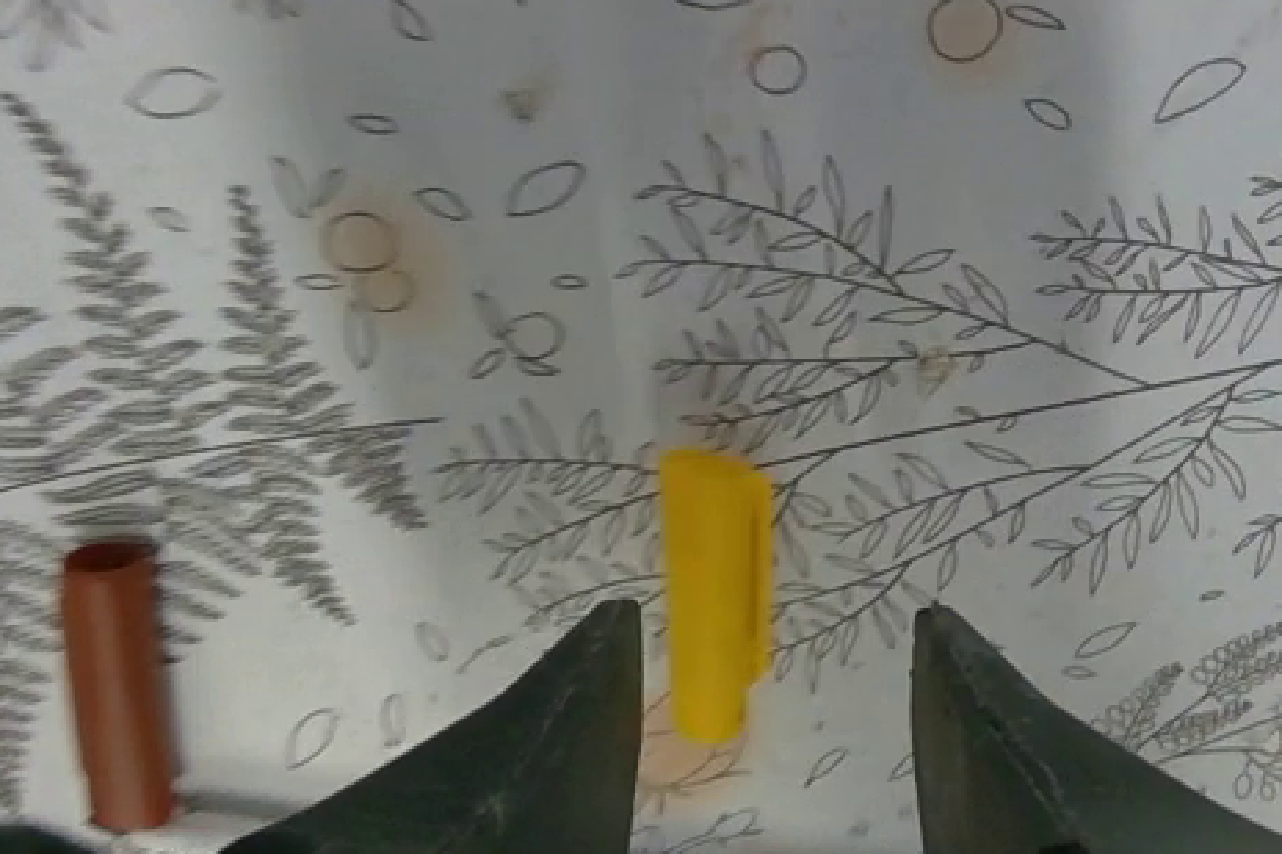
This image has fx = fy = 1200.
> Please report the distance between the lens and the yellow cap at (708, 487). Report lengths in cm.
15.4 cm
> Can you estimate how wide the yellow cap at (708, 487) actually is? Report lengths in cm.
1.4 cm
